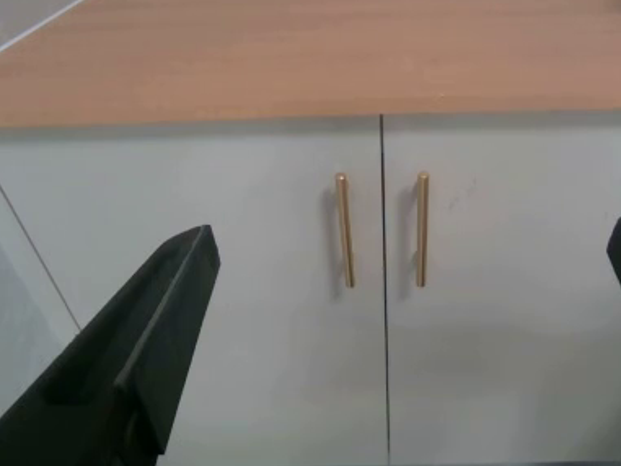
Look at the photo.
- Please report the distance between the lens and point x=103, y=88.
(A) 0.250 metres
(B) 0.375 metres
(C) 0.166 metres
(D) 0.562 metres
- D
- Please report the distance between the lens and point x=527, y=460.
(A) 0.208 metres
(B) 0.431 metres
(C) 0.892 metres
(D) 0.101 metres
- C
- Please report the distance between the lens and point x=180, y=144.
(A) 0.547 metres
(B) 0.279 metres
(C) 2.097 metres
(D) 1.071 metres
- A
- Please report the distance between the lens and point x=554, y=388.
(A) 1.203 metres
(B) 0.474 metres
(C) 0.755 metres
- C
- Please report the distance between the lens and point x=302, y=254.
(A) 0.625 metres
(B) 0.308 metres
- A
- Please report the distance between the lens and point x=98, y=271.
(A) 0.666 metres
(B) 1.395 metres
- A
